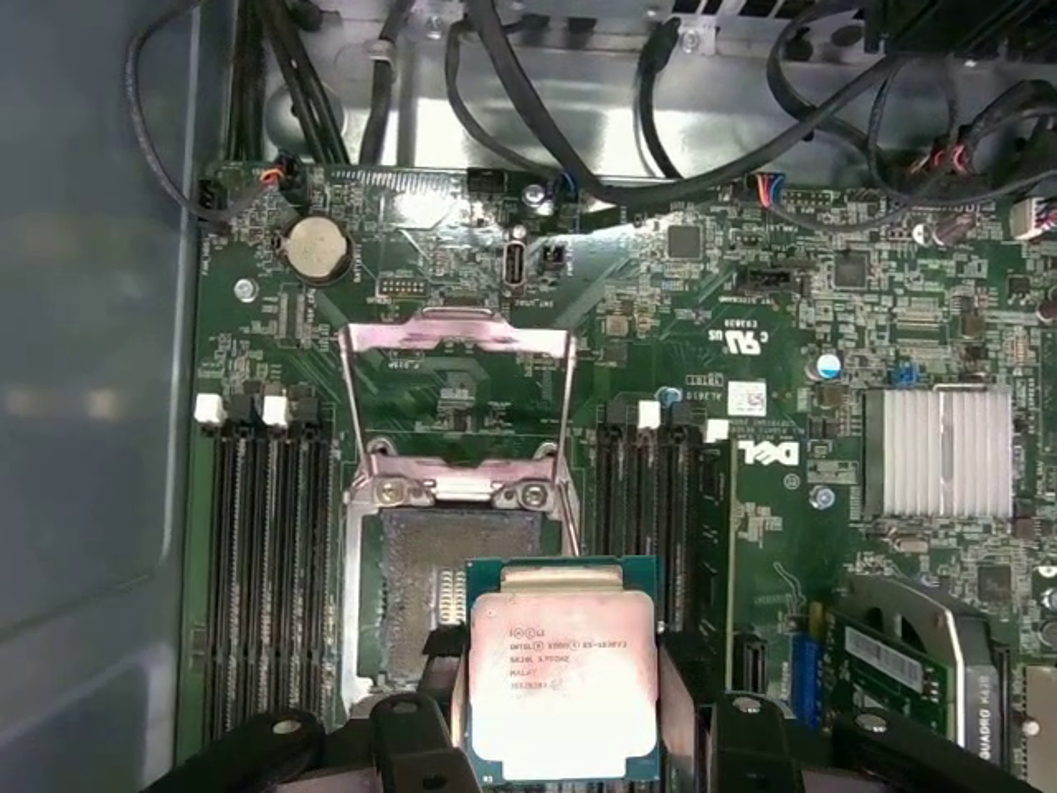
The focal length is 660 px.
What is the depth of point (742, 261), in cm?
22.4
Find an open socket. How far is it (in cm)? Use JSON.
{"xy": [443, 579], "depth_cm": 21.2}
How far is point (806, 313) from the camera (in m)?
0.224
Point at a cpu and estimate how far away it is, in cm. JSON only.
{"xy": [562, 678], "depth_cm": 14.5}
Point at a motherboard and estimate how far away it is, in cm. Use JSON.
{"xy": [777, 365], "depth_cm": 22.3}
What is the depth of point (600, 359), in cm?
22.1
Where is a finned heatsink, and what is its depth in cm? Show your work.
Pixel: (940, 451)
Edges: (867, 452), (1011, 452)
Apparent size = 1011 - 867 = 144 px
Actual size ≈ 4.8 cm
Distance from the camera = focal length × actual size / apparent size = 660 × 4.8 / 144 = 22.0 cm
